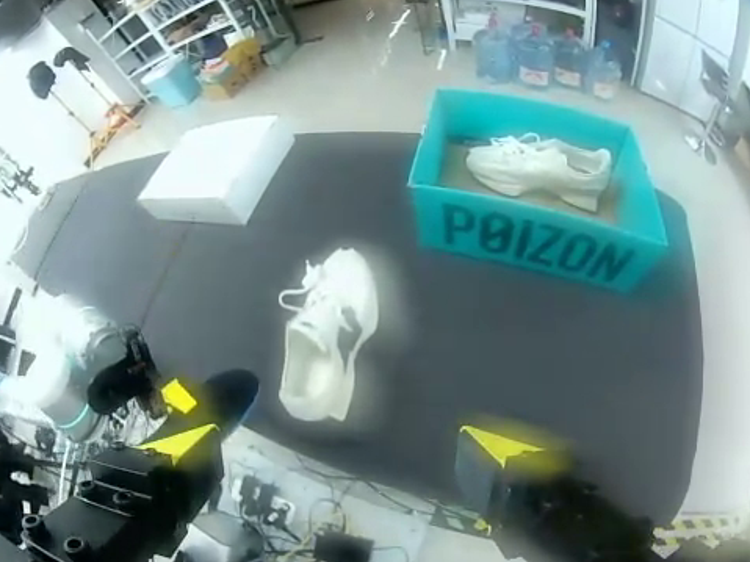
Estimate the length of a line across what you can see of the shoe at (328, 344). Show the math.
Physical size ≈ 25.4 cm
Opposite edges: (328, 257), (328, 417)
Apparent size = 417 − 257 = 160 px
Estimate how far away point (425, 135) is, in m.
0.475
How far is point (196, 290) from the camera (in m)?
0.692
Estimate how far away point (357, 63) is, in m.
2.243
